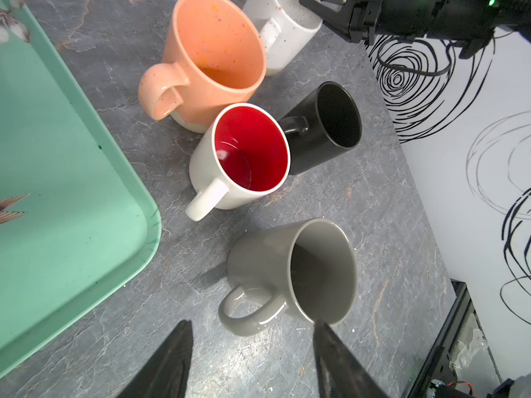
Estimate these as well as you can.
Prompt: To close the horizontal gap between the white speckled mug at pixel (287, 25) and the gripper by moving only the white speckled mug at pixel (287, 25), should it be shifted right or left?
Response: left

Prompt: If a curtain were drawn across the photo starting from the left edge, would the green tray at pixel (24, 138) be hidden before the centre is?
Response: yes

